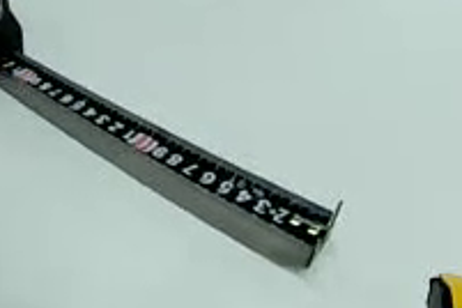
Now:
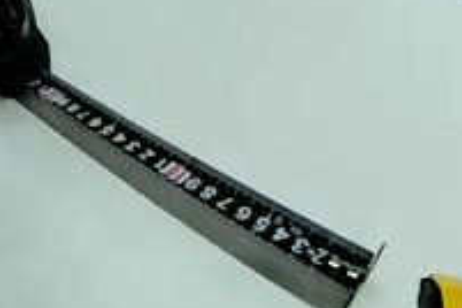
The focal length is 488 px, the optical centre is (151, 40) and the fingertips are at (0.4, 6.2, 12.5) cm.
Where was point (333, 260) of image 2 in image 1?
[294, 219]
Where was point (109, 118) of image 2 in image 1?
[79, 94]
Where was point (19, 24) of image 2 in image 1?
out of view
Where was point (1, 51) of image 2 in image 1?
out of view
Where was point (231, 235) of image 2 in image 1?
[195, 198]
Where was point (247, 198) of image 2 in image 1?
[211, 164]
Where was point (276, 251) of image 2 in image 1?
[239, 211]
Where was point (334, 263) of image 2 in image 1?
[295, 221]
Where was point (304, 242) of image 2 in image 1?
[266, 203]
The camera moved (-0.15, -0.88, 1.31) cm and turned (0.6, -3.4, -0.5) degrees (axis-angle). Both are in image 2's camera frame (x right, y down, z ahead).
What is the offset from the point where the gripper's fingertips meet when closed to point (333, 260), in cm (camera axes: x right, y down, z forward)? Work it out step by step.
In image 1: (294, 219)
Lens distortion: too large to triangulate
Depth by eye ≈ 17.4 cm
Right of the camera ≈ 7.4 cm
Down from the camera ≈ 8.9 cm
Offset = (right, down, depth) - fingertips = (7.4, 8.9, 17.4) - (0.4, 6.2, 12.5) = (7.0, 2.7, 4.9) cm
Between the fingers? no
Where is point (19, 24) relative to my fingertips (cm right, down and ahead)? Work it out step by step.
In image 1: out of view, so can't triangulate
Depth by eye ≈ 29.4 cm
Right of the camera ≈ -8.2 cm
Down from the camera ≈ -1.0 cm
Offset = (right, down, depth) - fingertips = (-8.2, -1.0, 29.4) - (0.4, 6.2, 12.5) = (-8.6, -7.2, 16.9) cm
Between the fingers? no
